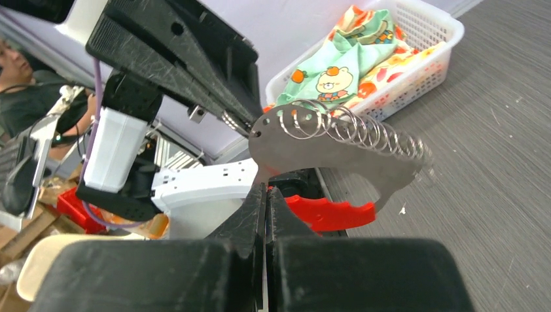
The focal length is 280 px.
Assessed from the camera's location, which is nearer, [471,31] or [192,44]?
[192,44]

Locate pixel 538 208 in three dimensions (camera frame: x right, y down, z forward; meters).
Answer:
(0.333, 0.067, 0.359)

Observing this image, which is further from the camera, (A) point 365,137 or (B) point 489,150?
(B) point 489,150

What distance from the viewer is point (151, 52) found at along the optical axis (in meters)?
0.172

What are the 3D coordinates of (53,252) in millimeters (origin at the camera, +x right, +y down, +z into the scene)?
(-1119, 490, 1394)

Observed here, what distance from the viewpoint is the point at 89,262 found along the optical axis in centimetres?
3.2

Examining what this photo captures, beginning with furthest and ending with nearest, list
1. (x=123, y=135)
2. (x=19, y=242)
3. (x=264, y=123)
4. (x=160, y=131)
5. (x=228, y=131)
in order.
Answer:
(x=19, y=242), (x=228, y=131), (x=160, y=131), (x=123, y=135), (x=264, y=123)

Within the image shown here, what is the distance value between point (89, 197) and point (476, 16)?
775 mm

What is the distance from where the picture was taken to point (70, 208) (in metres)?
2.493

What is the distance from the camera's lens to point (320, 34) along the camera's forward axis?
65.3 cm

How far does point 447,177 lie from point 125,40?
461 mm

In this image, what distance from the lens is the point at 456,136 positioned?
0.465m

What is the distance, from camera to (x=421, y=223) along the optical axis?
428 mm

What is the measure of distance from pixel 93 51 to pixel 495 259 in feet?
1.559

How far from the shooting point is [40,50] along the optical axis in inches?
20.04

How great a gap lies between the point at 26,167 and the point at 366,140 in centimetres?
56.2

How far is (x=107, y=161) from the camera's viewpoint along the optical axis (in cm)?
38.7

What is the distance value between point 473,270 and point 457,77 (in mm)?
340

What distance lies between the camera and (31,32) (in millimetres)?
508

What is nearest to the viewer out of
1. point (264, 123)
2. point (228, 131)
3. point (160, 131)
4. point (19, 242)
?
point (264, 123)

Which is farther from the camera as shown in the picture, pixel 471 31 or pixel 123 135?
pixel 471 31

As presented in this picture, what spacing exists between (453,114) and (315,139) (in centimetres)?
43.8

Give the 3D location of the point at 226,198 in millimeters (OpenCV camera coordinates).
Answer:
(-84, 72, 478)
